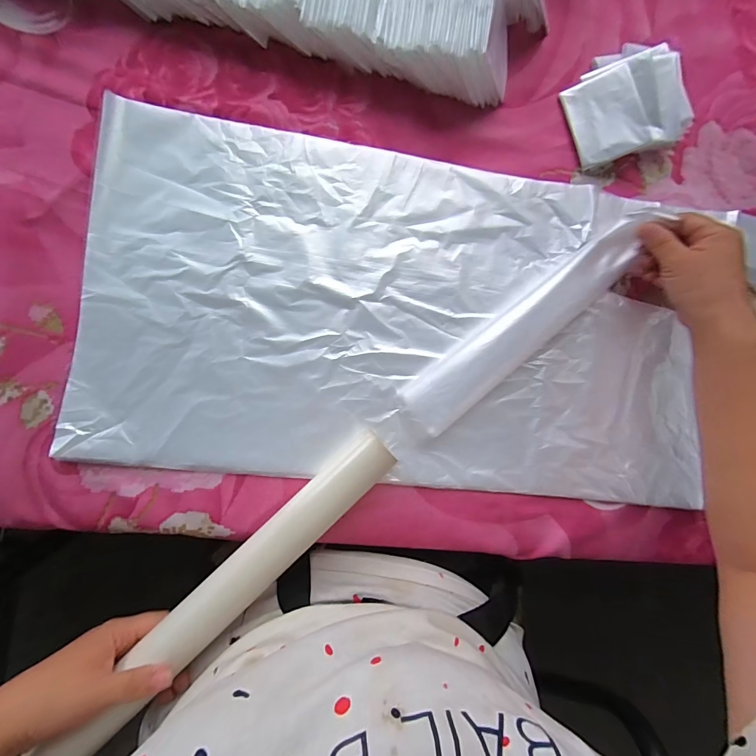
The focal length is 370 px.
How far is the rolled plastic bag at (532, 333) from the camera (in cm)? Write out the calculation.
Edges: (409, 424), (661, 211)
Actual size ~ 30.8 cm
Apparent size = sqrt((661 - 409)**2 + (424 - 211)**2) = 330 px
Distance from the camera = focal length * actual size / apparent size = 370 * 30.8 / 330 = 34.5 cm
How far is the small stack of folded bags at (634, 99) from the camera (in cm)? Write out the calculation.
Edges: (566, 121), (683, 82)
Actual size ~ 12.4 cm
Apparent size = sqrt((683 - 566)**2 + (121 - 82)**2) = 123 px
Distance from the camera = focal length * actual size / apparent size = 370 * 12.4 / 123 = 37.3 cm
